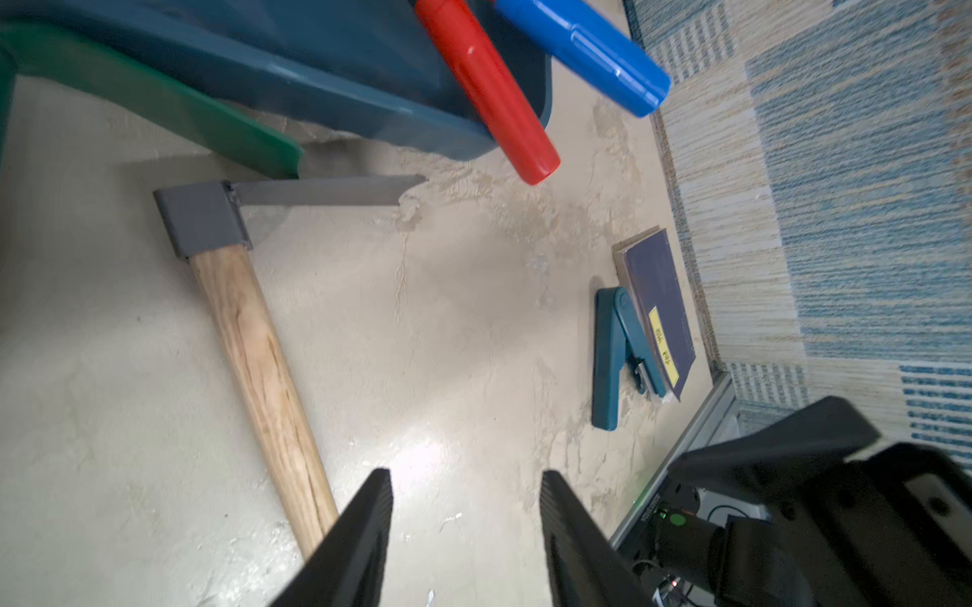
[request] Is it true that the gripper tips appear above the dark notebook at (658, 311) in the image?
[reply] No.
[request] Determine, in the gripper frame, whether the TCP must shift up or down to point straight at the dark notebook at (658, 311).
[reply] Go down.
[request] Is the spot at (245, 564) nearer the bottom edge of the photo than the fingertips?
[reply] Yes.
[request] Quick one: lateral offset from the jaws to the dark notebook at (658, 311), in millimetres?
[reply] Close to 242 millimetres right.
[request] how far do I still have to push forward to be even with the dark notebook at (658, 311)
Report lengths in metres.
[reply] Close to 0.319 metres.
